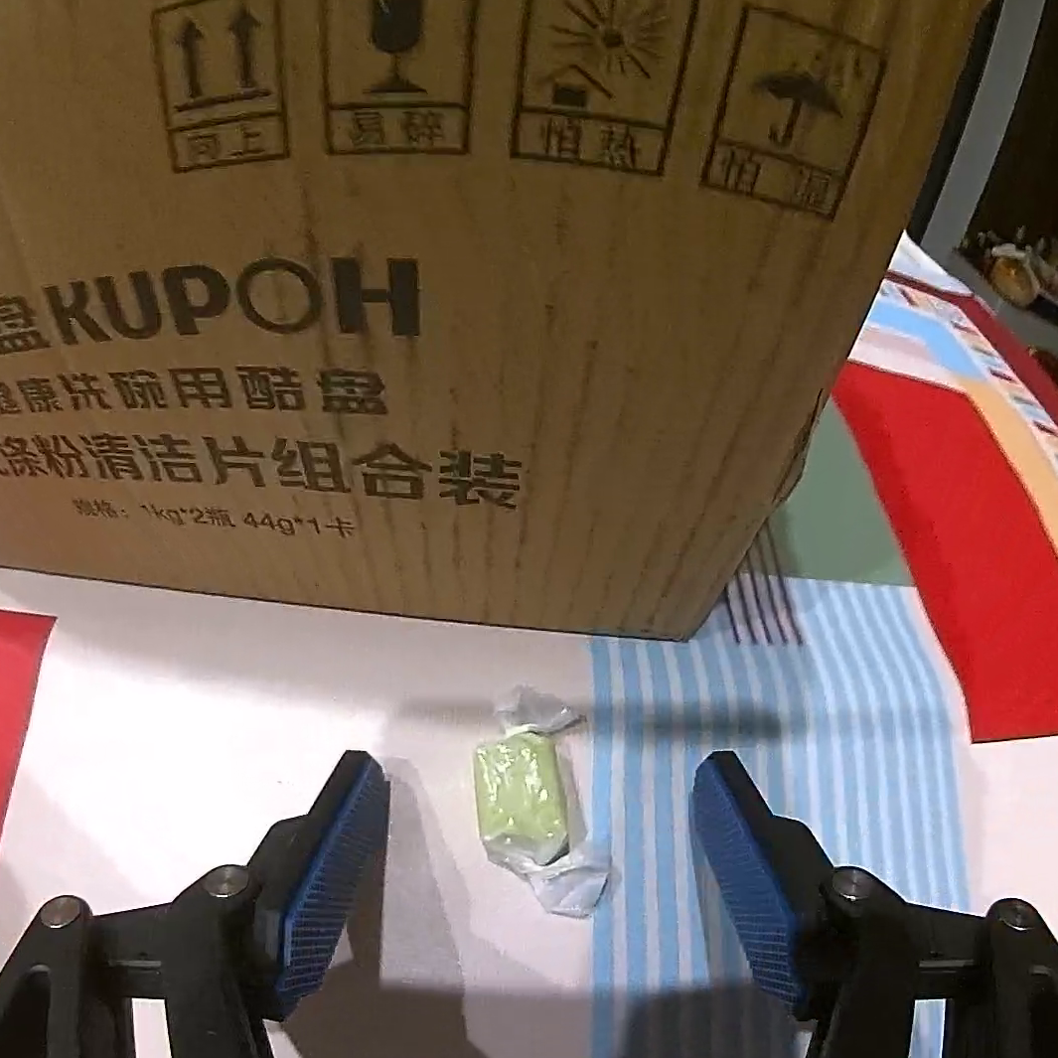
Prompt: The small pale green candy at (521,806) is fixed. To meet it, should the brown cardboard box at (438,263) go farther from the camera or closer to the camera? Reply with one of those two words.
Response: farther

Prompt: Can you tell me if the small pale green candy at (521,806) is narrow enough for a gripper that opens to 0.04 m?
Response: yep

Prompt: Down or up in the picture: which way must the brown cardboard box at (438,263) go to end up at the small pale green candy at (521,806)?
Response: down

